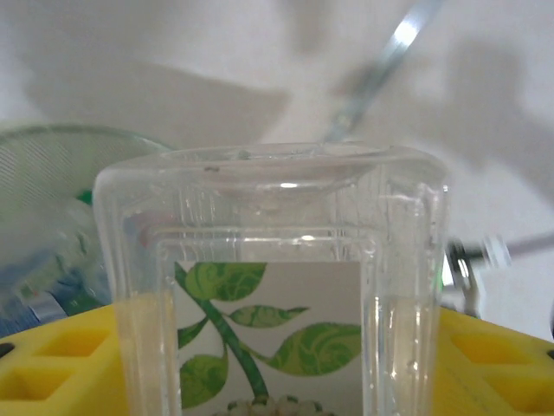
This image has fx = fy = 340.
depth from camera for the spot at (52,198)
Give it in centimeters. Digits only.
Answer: 36.6
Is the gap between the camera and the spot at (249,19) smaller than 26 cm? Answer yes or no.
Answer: No.
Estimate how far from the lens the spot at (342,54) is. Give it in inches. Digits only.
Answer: 27.6
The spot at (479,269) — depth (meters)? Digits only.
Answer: 0.277
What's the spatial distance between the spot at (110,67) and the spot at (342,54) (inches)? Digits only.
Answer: 17.6
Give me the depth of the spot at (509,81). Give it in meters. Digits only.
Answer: 0.588
